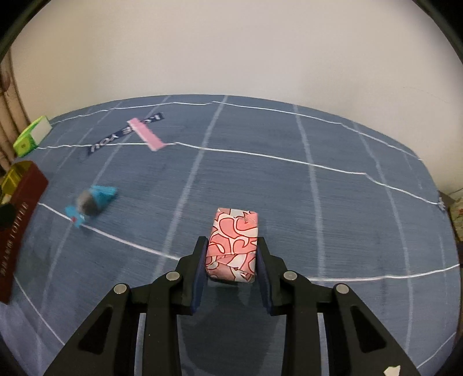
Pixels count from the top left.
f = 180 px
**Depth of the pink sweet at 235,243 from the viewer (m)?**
0.107 meters

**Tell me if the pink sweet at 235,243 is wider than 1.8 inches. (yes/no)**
no

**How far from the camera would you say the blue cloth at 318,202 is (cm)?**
15.9 centimeters

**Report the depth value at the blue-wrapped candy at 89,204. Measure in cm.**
12.6 centimeters

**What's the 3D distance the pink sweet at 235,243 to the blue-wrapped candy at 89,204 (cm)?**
13.5 centimeters

